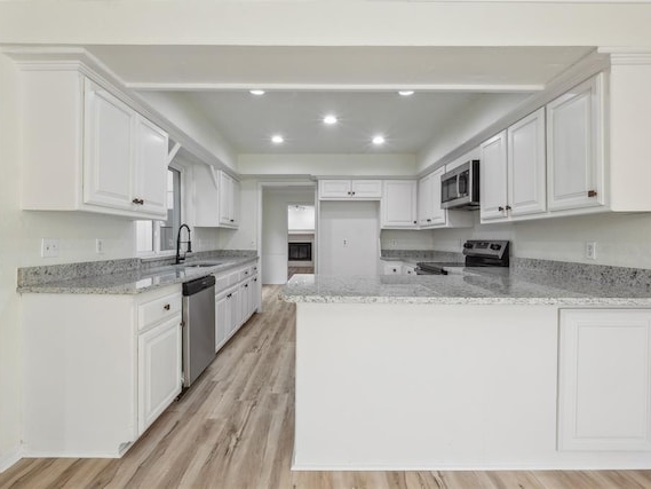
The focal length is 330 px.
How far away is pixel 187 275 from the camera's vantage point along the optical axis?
2.58m

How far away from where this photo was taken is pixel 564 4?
1634mm

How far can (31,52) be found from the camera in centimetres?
178

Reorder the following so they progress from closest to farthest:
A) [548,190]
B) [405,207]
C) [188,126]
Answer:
[548,190], [188,126], [405,207]

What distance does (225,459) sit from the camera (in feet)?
5.99

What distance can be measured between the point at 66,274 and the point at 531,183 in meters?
3.10

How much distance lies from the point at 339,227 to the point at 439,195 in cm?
201

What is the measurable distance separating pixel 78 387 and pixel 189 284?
890 millimetres

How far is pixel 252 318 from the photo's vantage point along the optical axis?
4.96 m

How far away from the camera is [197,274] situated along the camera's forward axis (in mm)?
2708

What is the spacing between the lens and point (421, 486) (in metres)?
1.60

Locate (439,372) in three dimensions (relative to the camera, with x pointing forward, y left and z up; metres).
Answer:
(1.71, -0.59, -0.66)

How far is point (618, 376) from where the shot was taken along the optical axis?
1.66 meters

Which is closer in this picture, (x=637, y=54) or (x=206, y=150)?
(x=637, y=54)

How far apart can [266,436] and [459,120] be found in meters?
3.30

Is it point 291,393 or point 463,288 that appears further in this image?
point 291,393

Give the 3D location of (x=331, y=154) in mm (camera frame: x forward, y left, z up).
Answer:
(4968, -90, 1346)

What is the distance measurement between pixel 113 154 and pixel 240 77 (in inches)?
36.7

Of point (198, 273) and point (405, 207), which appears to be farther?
point (405, 207)

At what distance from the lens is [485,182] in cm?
293

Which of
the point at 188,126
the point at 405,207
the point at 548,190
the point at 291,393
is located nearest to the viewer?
the point at 548,190

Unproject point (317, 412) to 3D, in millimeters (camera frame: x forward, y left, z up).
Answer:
(1721, 40, -865)

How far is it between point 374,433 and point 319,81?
2.00 meters
